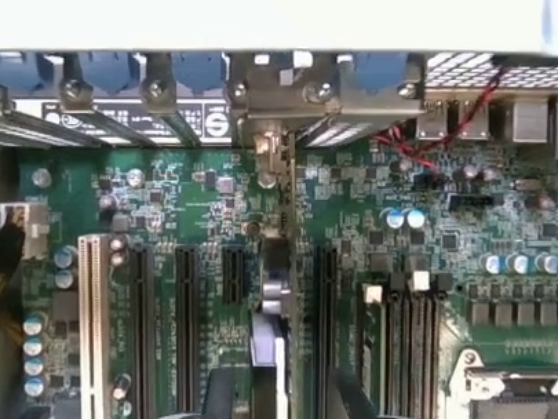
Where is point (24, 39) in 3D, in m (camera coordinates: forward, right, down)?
(0.087, -0.042, -0.028)

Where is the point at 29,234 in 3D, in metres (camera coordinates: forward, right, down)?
(0.214, -0.102, 0.010)

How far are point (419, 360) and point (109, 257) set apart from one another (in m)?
0.147

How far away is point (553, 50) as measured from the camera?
3.80 inches

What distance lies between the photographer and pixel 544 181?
25.3 cm

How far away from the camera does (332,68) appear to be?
0.438 feet

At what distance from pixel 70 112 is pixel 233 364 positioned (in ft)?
0.487

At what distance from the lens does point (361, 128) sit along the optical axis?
0.166m

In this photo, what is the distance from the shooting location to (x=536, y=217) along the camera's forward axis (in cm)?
25.4

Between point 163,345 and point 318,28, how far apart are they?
18.5 cm

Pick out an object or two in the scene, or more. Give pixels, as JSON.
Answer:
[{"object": "thin gpu card", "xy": [269, 350]}]

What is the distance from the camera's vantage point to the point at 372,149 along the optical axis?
246 mm

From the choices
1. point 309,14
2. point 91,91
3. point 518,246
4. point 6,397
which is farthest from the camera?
point 518,246

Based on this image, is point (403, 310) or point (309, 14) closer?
point (309, 14)

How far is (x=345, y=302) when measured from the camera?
0.247 meters

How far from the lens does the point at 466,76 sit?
163 millimetres

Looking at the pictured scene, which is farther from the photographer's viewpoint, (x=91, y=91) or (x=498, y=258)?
(x=498, y=258)

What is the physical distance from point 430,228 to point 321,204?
5.0 centimetres
